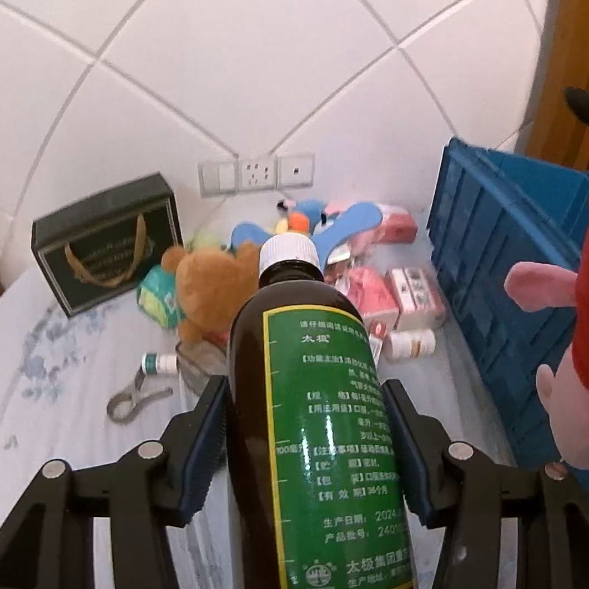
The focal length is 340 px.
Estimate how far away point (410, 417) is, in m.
0.092
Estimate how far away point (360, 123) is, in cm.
68.4
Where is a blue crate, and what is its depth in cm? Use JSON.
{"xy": [502, 209], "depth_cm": 38.2}
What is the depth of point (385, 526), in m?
0.069
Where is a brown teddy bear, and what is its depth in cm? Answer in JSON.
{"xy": [215, 281], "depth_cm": 46.6}
